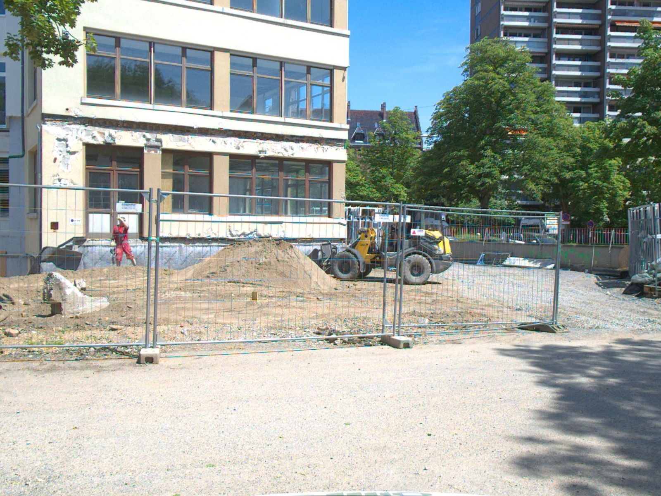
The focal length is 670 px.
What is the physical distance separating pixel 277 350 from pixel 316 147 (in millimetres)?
22585

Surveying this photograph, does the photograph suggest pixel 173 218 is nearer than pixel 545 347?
No

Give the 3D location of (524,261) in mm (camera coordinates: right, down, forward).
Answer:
(9630, 635, 32927)

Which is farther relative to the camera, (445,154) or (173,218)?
(445,154)

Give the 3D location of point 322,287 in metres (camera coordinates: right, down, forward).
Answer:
(-0.24, 1.07, 18.93)

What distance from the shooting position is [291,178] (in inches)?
1202

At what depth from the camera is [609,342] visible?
10.4m

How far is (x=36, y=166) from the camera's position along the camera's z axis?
96.2 feet

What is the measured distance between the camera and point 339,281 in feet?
67.3

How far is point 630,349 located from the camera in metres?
9.60

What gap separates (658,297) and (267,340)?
41.3 feet

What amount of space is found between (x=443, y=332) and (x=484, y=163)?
2969 cm

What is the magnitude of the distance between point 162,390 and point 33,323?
4.91 metres

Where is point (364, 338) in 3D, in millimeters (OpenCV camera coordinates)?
(514, 1317, 10171)

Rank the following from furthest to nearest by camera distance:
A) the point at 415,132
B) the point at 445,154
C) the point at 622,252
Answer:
the point at 415,132
the point at 445,154
the point at 622,252

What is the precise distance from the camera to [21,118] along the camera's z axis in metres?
30.2

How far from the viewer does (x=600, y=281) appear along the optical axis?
2259 cm

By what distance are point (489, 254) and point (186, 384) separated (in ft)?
99.9

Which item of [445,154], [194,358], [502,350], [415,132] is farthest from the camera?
[415,132]

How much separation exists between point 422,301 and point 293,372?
28.0 ft

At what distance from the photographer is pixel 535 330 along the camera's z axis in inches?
462

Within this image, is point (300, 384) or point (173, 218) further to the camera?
point (173, 218)

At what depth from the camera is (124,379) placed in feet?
23.7
